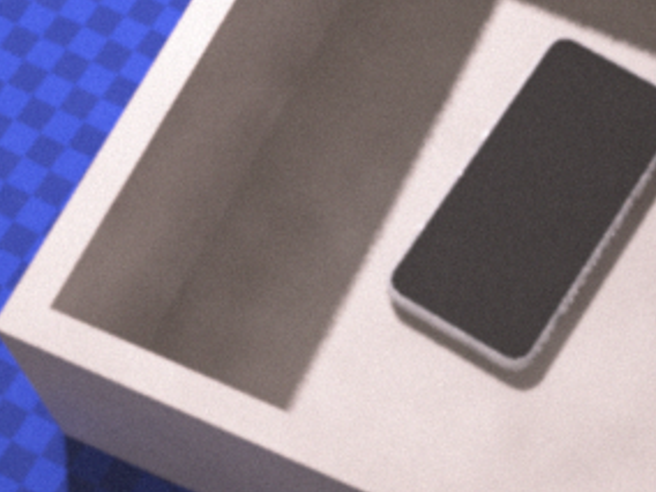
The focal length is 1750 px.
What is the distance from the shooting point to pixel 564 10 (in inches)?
29.90

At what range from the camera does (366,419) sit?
694mm

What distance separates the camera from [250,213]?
2.396 feet

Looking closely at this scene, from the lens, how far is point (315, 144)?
74.1cm

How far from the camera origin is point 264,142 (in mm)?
743

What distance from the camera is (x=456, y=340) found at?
0.704 m

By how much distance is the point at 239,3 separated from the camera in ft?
2.105
